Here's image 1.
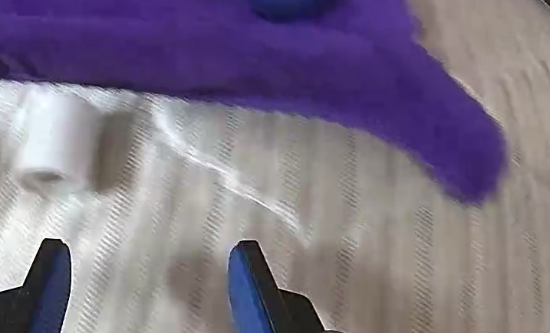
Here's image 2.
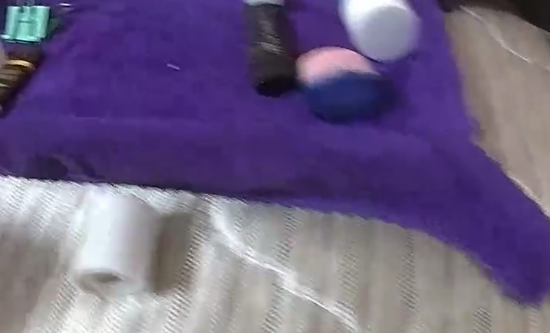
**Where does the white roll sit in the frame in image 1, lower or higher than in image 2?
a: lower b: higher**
b

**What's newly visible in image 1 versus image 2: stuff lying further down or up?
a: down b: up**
a

